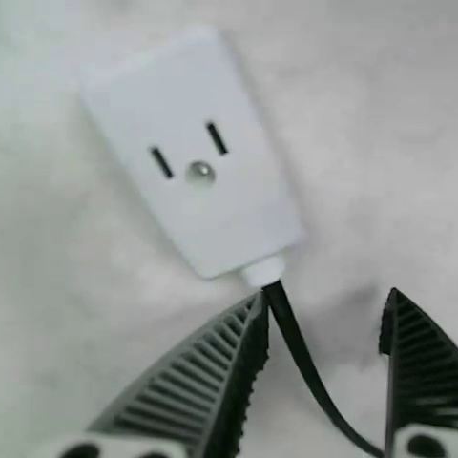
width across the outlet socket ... 3 cm
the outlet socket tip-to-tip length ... 6 cm
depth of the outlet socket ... 10 cm
